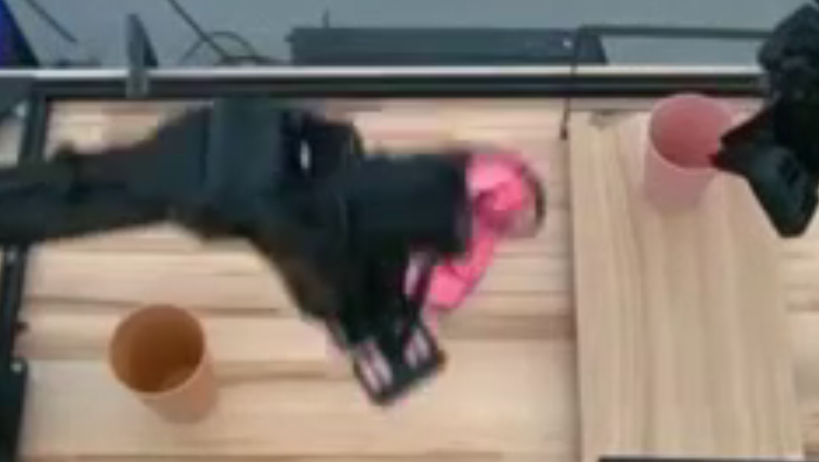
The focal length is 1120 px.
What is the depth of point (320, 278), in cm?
67.3
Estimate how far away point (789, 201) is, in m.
0.72
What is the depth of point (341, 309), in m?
0.72
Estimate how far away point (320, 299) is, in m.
0.71
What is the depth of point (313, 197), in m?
0.61
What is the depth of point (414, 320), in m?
0.71
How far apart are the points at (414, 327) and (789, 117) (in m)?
0.32
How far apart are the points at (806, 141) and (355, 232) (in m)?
0.33
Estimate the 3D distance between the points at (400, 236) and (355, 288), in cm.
9.6
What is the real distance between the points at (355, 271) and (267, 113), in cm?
14.1
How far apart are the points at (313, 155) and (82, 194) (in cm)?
12.6
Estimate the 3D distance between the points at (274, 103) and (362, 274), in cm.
14.3
